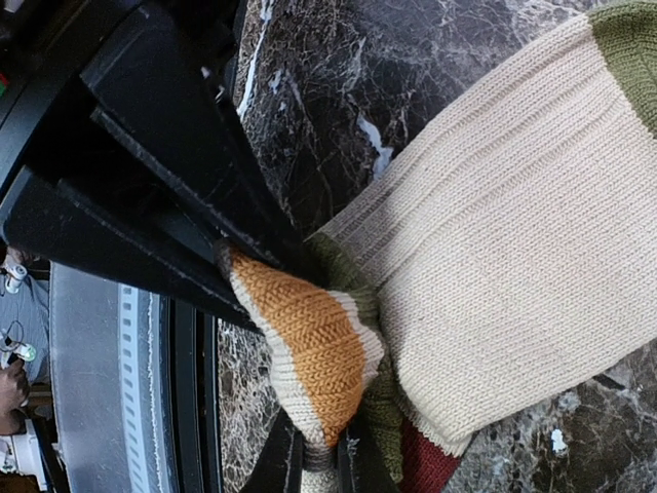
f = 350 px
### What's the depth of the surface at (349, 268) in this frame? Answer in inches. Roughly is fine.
4 in

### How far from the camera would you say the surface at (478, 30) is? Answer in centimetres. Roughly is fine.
9 cm

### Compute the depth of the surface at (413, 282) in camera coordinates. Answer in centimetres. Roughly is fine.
9 cm

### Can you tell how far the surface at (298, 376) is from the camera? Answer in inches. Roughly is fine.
3 in

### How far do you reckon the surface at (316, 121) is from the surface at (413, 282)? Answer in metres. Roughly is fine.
0.07 m

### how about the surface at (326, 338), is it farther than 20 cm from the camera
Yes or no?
no

